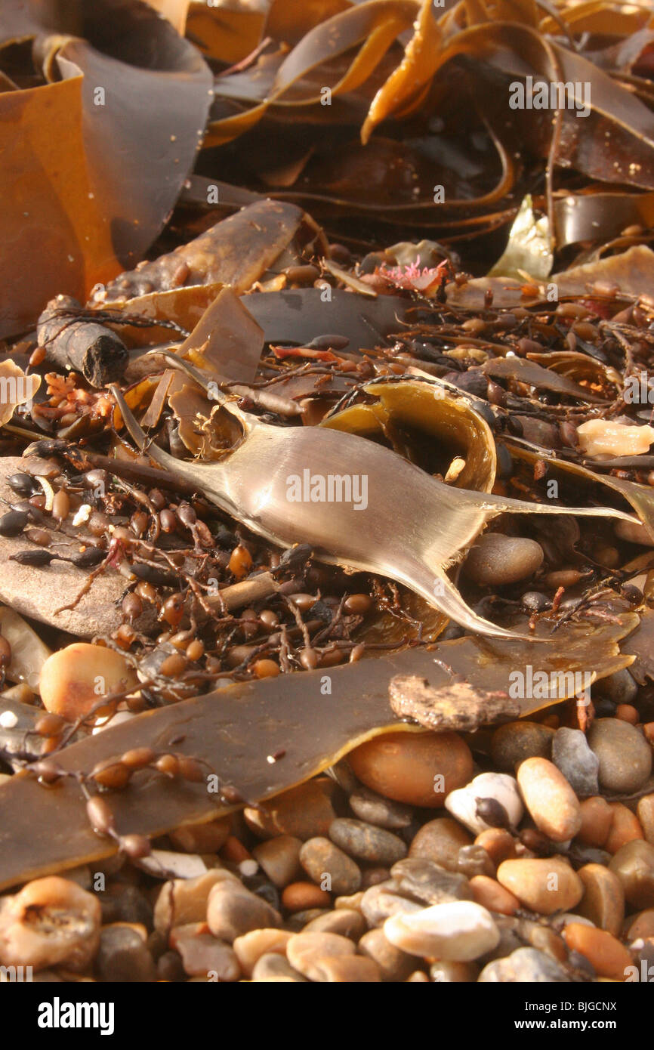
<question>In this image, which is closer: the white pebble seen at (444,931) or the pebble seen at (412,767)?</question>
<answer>The white pebble is closer to the camera.</answer>
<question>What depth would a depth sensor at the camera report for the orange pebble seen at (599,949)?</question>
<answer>Estimated at 25 cm.</answer>
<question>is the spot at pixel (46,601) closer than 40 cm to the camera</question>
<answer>yep</answer>
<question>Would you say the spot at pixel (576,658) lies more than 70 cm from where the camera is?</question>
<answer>nope</answer>
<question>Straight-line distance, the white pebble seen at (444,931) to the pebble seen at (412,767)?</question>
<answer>Close to 5 cm.</answer>
